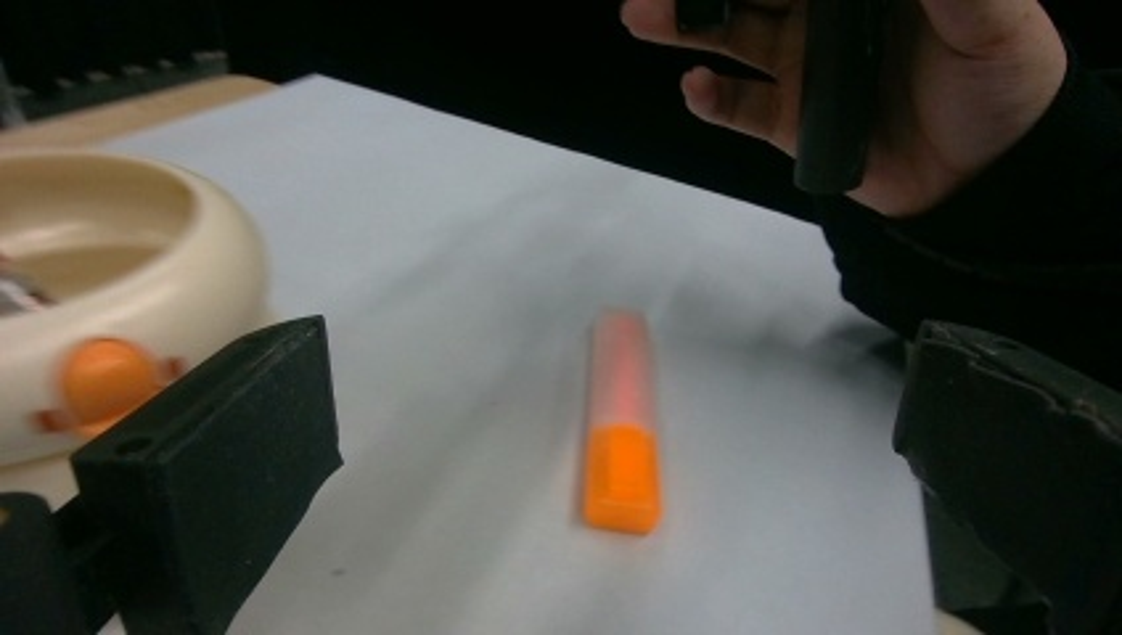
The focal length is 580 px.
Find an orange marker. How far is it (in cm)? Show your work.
Location: (620, 453)
Opposite edges: (588, 422), (654, 422)
Size in the image = 654 - 588 = 66 px
Real size: about 2.6 cm
Depth = focal length * real size / size in the image = 580 * 2.6 / 66 = 22.8 cm
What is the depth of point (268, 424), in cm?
7.0
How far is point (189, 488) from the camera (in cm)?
5.7
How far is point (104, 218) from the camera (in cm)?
17.1
